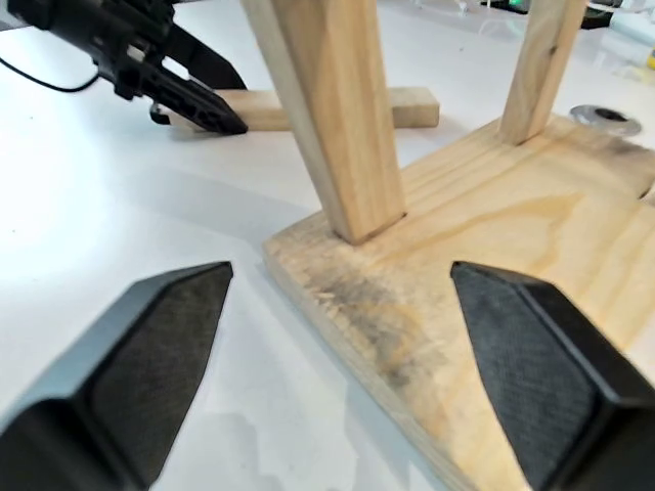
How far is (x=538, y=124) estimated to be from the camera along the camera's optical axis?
0.22 meters

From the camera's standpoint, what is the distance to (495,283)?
0.246 ft

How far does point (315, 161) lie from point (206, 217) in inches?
3.88

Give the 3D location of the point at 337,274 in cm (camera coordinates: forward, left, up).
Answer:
(14.4, -0.3, -0.6)

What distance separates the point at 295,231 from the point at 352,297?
0.05 metres

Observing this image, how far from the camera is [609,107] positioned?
0.982ft

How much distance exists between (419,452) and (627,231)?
154mm

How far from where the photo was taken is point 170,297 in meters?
0.07

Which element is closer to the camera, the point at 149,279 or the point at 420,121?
the point at 149,279

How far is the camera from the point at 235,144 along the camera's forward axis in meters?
0.26

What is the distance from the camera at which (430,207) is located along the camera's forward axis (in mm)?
175

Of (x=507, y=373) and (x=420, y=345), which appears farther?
(x=420, y=345)

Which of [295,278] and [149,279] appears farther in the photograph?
[295,278]

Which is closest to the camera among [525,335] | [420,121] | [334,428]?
[525,335]

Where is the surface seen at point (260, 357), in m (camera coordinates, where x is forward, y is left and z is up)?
(0.136, 0.031, -0.042)

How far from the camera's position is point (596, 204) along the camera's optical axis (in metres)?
0.17

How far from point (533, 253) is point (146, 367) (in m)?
0.16

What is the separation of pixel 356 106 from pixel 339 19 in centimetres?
2.8

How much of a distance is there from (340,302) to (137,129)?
0.26m

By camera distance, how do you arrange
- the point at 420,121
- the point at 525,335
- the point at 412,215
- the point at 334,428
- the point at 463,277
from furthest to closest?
the point at 420,121
the point at 412,215
the point at 334,428
the point at 463,277
the point at 525,335

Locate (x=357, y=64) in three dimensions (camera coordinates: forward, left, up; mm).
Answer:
(114, -10, 72)

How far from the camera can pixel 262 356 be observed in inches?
5.38

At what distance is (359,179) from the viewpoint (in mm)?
141
